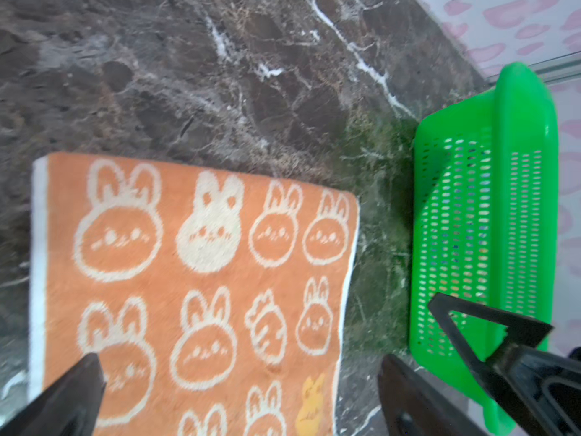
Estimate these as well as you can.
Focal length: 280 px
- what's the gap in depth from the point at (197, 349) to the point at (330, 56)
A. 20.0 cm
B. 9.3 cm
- B. 9.3 cm
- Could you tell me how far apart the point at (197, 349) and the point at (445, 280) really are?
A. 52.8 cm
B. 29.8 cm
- B. 29.8 cm
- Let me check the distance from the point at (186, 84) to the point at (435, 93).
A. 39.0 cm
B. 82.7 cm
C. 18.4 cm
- A. 39.0 cm
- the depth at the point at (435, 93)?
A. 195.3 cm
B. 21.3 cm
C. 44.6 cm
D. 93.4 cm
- C. 44.6 cm
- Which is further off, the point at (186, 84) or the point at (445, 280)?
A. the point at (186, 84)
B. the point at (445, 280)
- B. the point at (445, 280)
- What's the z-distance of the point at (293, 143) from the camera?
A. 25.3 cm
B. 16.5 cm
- A. 25.3 cm
